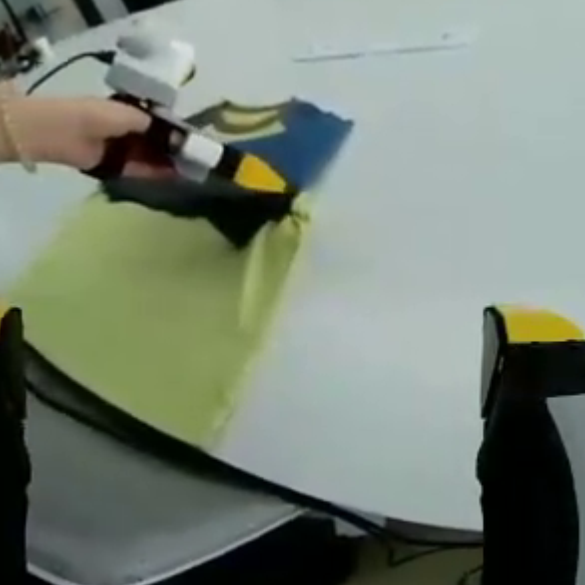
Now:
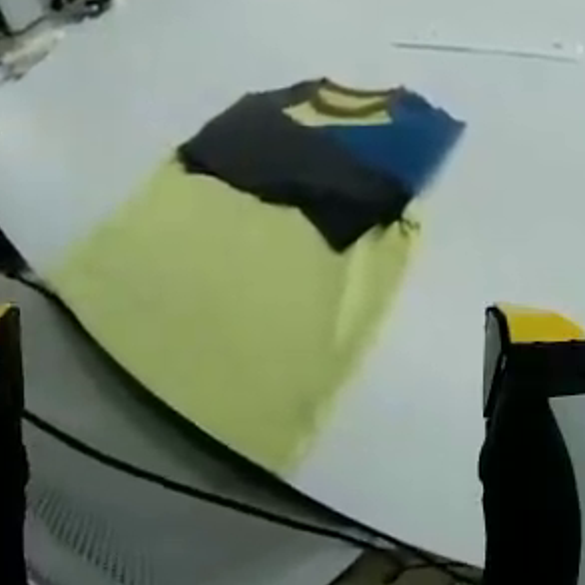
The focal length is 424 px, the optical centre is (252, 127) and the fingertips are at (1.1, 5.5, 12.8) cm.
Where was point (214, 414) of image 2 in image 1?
[143, 402]
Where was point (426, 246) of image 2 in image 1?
[317, 234]
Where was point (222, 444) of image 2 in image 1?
[150, 426]
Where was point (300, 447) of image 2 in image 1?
[218, 422]
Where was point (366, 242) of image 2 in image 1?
[261, 238]
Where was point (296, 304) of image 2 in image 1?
[206, 299]
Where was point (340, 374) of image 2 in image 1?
[247, 356]
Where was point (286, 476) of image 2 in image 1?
[208, 448]
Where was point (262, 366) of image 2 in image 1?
[180, 355]
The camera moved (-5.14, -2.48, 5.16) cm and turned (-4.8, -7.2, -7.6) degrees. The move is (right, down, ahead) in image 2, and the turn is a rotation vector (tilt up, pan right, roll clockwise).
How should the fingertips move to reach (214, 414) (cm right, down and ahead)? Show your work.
Match in image 1: (143, 402)
Lens distortion: noticeable, but triangulation still works here
Corrected for the turn = (143, 402) rotated by (4.8, 7.2, 7.6) degrees = (172, 336)
Disparity in y = 336 - 414 = -78 px
Pixels from centre = 336 - 127 = 209 px
Depth = (focal length * move down - pixels from centre * move ahead) / disparity = (424 * (-2.48) - 209 * 5.16) / (-78) = (-1051.52 - 1078.44) / (-78) = -2129.96 / (-78) = 27.3 cm
Right of the camera: about -2.9 cm
Down from the camera: about 22.2 cm
From the fingertips = (right, down, depth) - fingertips = (-2.9, 22.2, 27.3) - (1.1, 5.5, 12.8) = (-4.0, 16.7, 14.5) cm
Is that point where the fingertips would close? no
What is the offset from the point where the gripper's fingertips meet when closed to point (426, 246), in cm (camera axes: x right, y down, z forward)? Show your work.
Match in image 1: (317, 234)
Lens distortion: too large to triangulate
Depth by eye: about 33.2 cm
Right of the camera: about 14.9 cm
Down from the camera: about 10.2 cm
From the fingertips = (right, down, depth) - fingertips = (14.9, 10.2, 33.2) - (1.1, 5.5, 12.8) = (13.8, 4.7, 20.4) cm
Is that point where the fingertips would close? no
